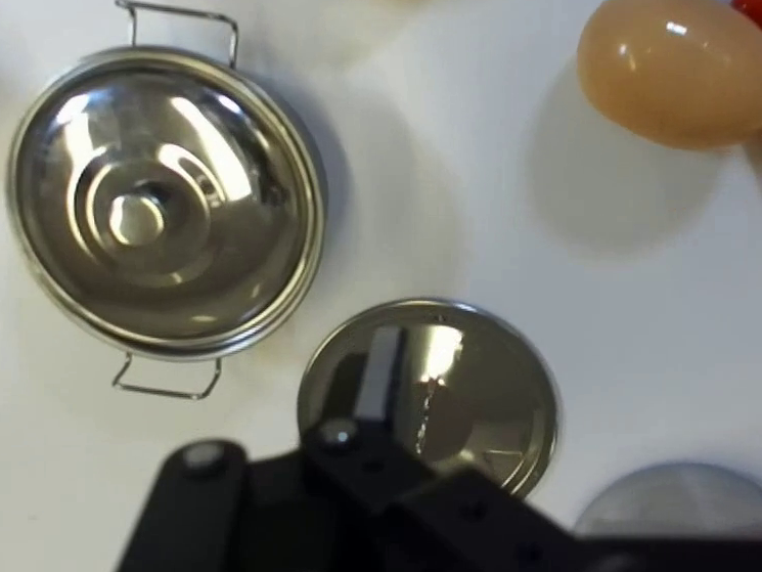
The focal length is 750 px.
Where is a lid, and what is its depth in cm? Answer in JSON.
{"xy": [167, 194], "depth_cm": 22.1}
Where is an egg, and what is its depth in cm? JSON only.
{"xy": [680, 70], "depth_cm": 20.4}
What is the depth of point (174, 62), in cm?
21.6
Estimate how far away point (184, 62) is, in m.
0.216
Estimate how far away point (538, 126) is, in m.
0.251
